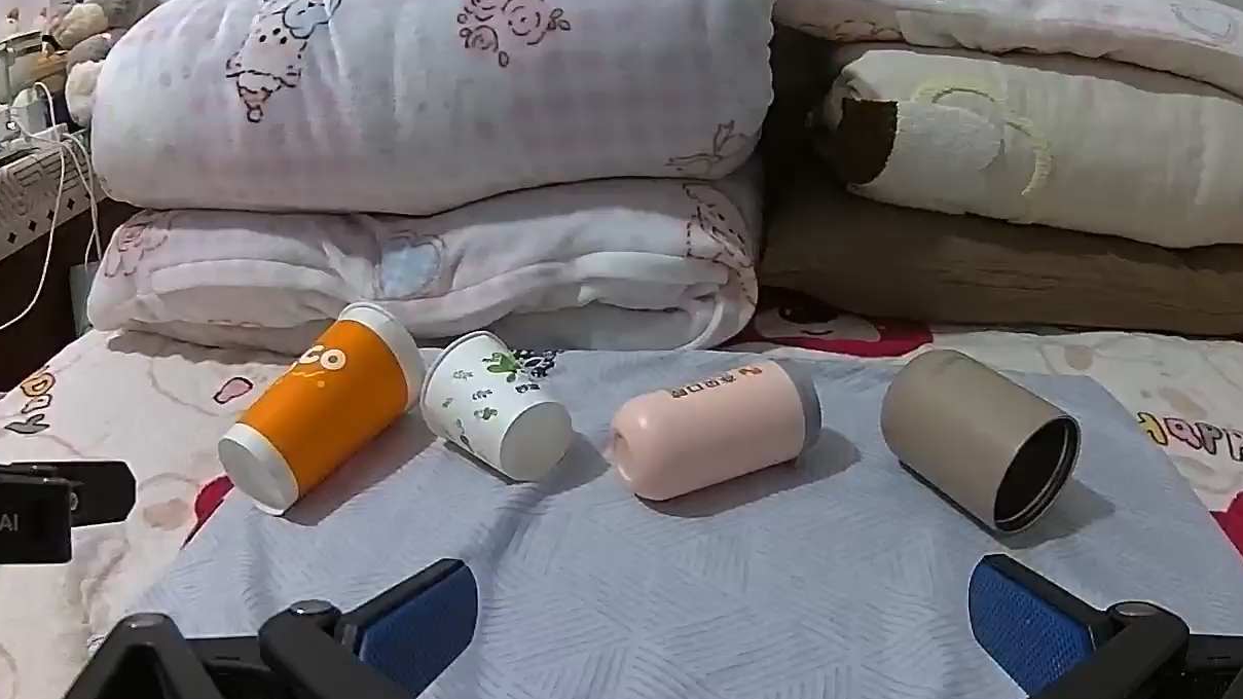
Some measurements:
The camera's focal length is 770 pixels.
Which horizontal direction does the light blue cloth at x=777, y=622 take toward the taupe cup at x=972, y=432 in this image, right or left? right
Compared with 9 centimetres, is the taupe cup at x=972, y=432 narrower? Yes
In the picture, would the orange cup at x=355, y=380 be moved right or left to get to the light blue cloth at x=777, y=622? right
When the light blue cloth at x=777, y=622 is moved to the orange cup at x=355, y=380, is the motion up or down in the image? up
